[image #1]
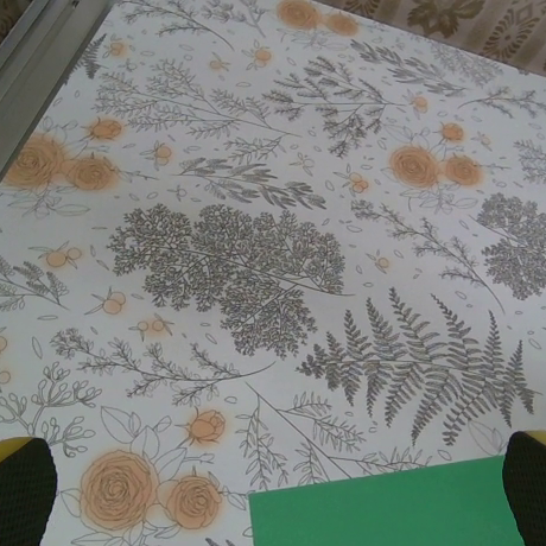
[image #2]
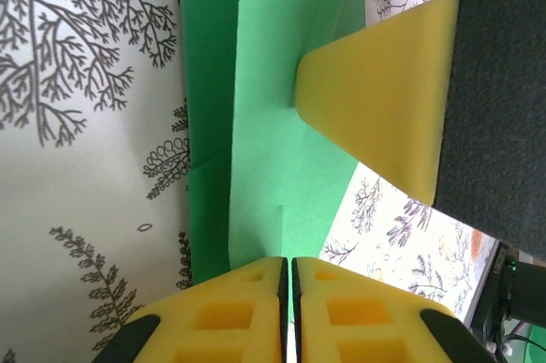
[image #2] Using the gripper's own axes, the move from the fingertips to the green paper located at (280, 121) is 0.00 m to the left, 0.03 m up and 0.02 m forward.
